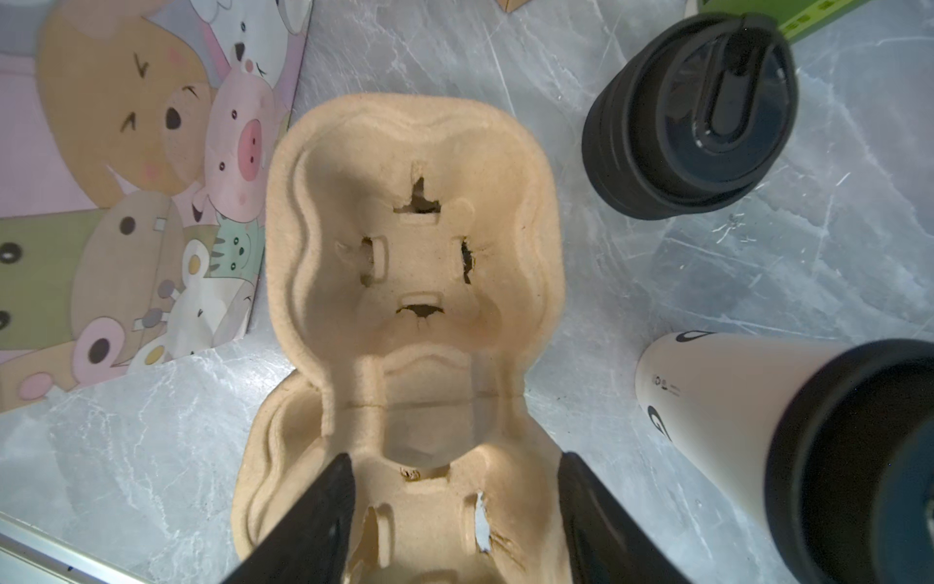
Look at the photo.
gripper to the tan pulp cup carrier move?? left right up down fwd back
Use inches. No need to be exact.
Measured from the fingertips in the gripper frame, the tan pulp cup carrier lies 1 inch to the left, 1 inch up and 3 inches forward.
